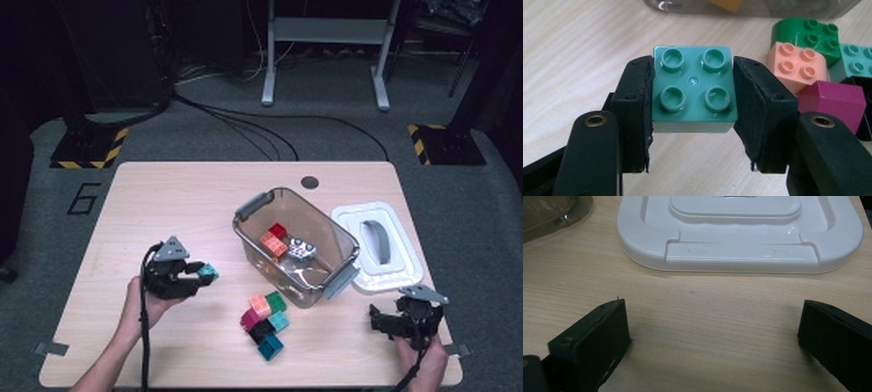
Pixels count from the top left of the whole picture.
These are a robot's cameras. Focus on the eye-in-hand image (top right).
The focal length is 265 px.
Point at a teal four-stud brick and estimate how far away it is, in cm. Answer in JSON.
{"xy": [693, 88], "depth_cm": 10.1}
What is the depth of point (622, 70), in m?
0.21
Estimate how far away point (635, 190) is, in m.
0.16
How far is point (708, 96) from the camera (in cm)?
9.7
